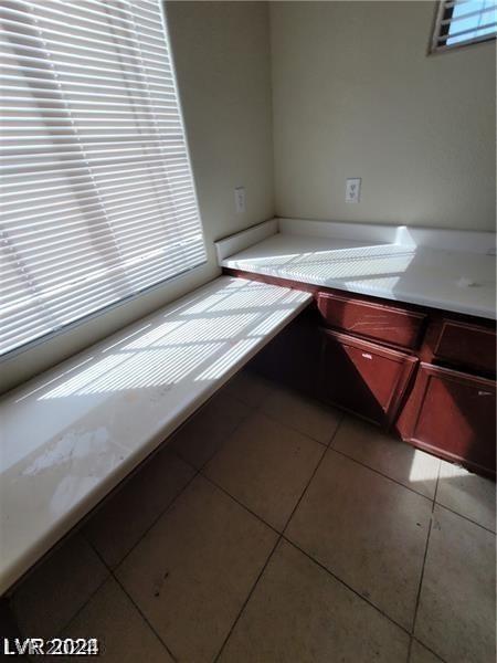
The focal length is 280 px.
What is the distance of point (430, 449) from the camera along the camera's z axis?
1.29m

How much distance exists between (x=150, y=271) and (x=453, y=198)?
139 cm

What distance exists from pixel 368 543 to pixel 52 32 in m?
1.94

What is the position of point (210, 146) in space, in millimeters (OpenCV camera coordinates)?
(-175, -850, 1303)

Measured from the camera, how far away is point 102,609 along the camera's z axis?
975 millimetres

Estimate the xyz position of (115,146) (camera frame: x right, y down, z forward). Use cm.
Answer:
(-46, -65, 99)

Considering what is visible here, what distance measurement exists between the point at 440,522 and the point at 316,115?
1.94 m

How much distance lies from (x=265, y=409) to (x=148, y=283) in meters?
0.98

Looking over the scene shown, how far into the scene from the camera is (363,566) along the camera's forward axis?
3.39 feet

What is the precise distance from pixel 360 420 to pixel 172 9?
1.90 meters

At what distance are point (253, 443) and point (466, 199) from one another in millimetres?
1528

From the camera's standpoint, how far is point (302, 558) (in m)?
1.07

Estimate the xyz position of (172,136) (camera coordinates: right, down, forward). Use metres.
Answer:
(-0.31, -0.79, 1.15)

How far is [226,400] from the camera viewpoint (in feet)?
5.89

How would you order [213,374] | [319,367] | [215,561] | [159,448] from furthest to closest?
1. [319,367]
2. [215,561]
3. [213,374]
4. [159,448]

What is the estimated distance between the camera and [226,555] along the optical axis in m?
1.09

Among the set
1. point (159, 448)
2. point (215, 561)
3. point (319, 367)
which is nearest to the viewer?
point (159, 448)

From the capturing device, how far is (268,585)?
1007 millimetres

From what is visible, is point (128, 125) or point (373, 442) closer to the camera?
point (128, 125)

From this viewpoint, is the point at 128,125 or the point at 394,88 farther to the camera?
the point at 394,88

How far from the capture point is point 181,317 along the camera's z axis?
48.5 inches

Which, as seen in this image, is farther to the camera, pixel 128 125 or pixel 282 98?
pixel 282 98

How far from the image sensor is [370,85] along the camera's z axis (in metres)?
1.27
